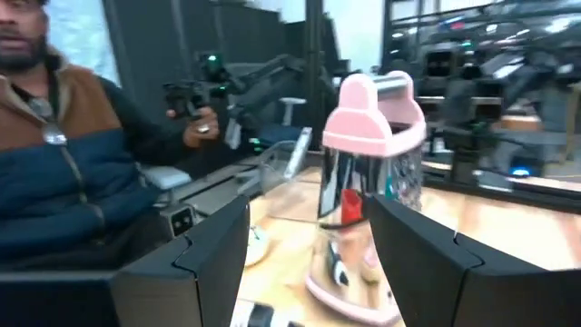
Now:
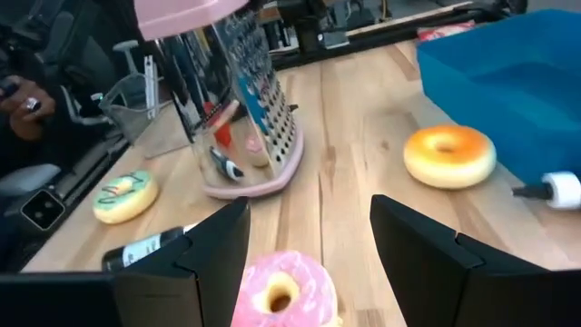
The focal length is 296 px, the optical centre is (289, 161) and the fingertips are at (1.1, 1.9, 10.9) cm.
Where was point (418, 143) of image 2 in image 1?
out of view
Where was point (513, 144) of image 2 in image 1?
out of view
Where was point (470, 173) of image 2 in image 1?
out of view
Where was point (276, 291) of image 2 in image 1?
out of view
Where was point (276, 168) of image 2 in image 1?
[383, 294]
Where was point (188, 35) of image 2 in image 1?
[359, 156]
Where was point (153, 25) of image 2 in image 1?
[335, 138]
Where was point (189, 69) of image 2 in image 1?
[346, 169]
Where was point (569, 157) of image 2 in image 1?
out of view
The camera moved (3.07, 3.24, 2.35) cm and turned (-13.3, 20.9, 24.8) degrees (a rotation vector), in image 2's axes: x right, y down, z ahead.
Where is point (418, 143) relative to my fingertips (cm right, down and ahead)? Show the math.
In image 1: out of view, so can't triangulate
Estimated depth ≈ 30.2 cm
Right of the camera = (x - centre x) * depth / focal length = (418 - 289) * 30.2 / 296 = 13.2 cm
Down from the camera = (y - centre y) * depth / focal length = (143 - 161) * 30.2 / 296 = -1.8 cm
From the fingertips = (right, down, depth) - fingertips = (13.2, -1.8, 30.2) - (1.1, 1.9, 10.9) = (12.1, -3.7, 19.3) cm
Would closing now pinch that exact spot? no
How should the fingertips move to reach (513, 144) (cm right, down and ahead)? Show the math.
In image 1: out of view, so can't triangulate
Estimated depth ≈ 25.8 cm
Right of the camera ≈ 19.8 cm
Down from the camera ≈ -1.4 cm
From the fingertips = (right, down, depth) - fingertips = (19.8, -1.4, 25.8) - (1.1, 1.9, 10.9) = (18.7, -3.3, 14.9) cm
Would closing now pinch that exact spot? no
